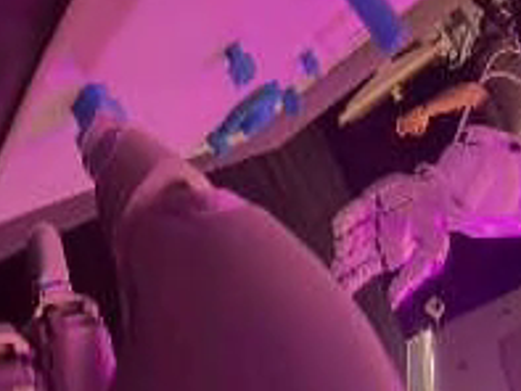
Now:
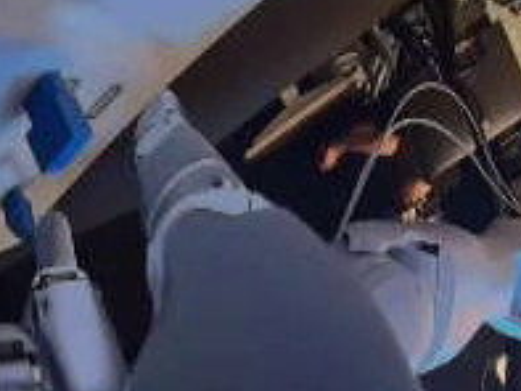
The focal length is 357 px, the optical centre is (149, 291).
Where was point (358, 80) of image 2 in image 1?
[443, 48]
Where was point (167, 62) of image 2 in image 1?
hidden
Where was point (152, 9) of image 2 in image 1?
[398, 1]
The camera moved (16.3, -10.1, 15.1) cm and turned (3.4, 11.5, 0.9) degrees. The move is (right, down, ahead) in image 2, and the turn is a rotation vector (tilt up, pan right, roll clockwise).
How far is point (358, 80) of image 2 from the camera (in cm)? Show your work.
Same point in image 1: (443, 48)
Lens distortion: too large to triangulate
Depth by eye ≈ 125.8 cm
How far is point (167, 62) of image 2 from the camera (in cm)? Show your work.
Same point in image 1: hidden, so can't triangulate
Depth by eye ≈ 18.5 cm
